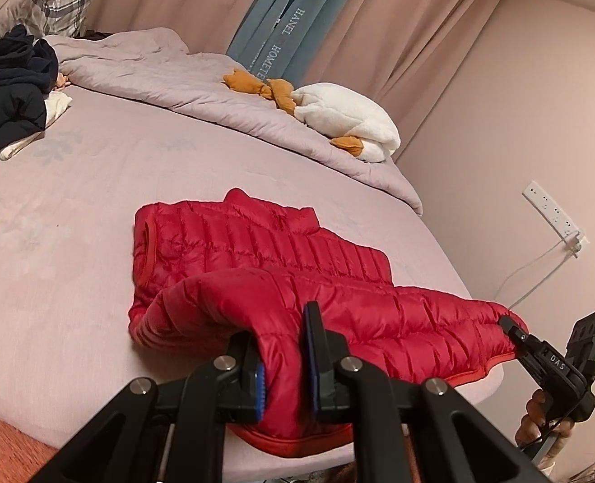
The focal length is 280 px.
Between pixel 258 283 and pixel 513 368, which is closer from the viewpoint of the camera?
pixel 258 283

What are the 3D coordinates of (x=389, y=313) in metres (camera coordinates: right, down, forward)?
(0.051, 0.039, 0.144)

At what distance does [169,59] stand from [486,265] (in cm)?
170.7

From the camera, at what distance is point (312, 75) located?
1359mm

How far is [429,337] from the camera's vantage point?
149 mm

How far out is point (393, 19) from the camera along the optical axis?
3.734 ft

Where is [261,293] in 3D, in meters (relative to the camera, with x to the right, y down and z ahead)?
(-0.014, 0.020, 0.106)

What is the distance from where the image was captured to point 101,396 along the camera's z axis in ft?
0.615

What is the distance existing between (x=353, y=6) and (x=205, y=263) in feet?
5.033

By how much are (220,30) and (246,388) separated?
155.7cm

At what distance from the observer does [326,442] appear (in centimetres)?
7.8

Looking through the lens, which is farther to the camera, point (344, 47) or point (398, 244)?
point (344, 47)

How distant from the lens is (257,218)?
17.09 inches

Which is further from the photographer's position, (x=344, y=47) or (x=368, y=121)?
(x=344, y=47)

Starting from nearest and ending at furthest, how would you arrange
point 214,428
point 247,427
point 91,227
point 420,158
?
point 214,428, point 247,427, point 91,227, point 420,158

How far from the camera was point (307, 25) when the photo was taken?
1.130m

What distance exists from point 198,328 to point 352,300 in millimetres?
75

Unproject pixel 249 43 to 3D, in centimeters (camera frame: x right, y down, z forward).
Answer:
(-24.3, -103.6, 116.9)

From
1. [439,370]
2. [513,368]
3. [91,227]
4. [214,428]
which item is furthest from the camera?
[513,368]

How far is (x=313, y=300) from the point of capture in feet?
0.399

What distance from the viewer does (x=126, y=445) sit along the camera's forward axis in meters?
0.041

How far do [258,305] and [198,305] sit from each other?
2.6 cm

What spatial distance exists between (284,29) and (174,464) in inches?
63.52
